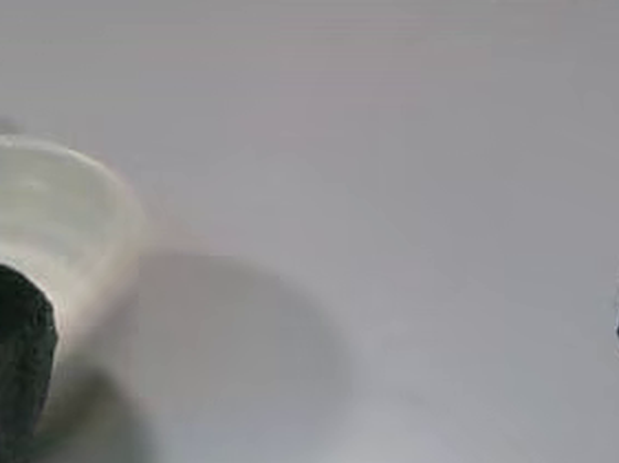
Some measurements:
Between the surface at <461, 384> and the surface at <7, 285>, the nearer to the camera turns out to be the surface at <7, 285>.
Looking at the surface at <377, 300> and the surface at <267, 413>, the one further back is the surface at <377, 300>.
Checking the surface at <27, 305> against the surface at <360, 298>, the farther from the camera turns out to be the surface at <360, 298>.
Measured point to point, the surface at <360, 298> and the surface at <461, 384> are 5.7 centimetres apart.
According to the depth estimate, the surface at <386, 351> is 30.0 centimetres from the camera.
